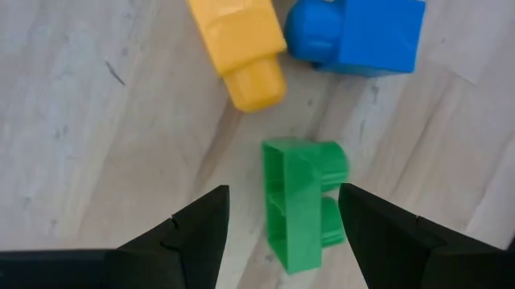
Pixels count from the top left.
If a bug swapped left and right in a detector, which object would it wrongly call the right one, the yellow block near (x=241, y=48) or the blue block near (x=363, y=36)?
the yellow block
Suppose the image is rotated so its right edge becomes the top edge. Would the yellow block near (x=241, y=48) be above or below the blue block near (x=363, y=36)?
below
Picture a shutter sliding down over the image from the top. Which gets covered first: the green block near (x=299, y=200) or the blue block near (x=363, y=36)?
the blue block
